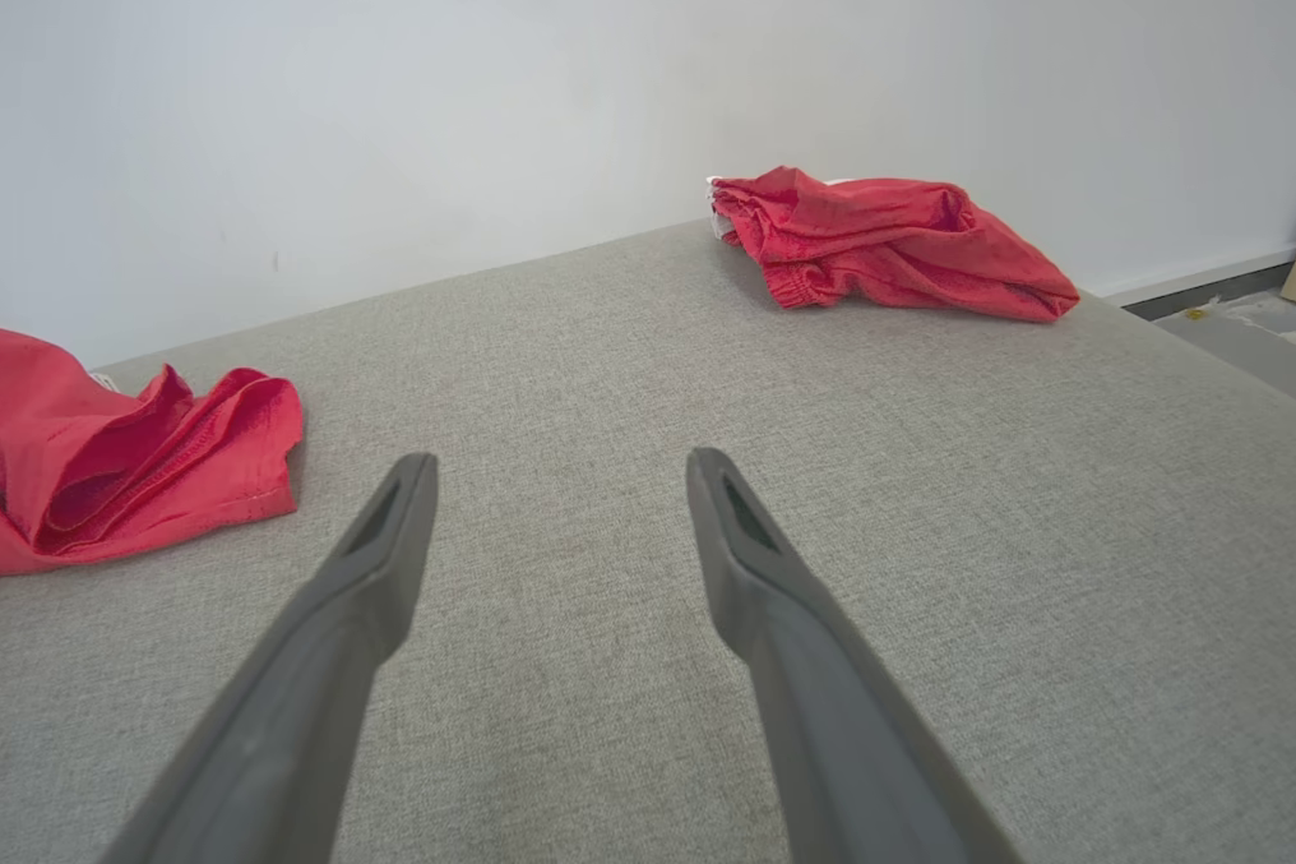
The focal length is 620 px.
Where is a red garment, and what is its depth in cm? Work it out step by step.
Position in the image: (892, 240)
Edge pixels: (727, 234), (1038, 251)
Apparent size = sqrt((1038 - 727)^2 + (251 - 234)^2) = 311 px
True size ≈ 14.5 cm
Depth = focal length * true size / apparent size = 620 * 14.5 / 311 = 28.9 cm
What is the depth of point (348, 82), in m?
0.510
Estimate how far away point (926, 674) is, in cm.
16.8
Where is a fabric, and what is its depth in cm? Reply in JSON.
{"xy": [1084, 521], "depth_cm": 19.9}
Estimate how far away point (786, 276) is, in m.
0.309
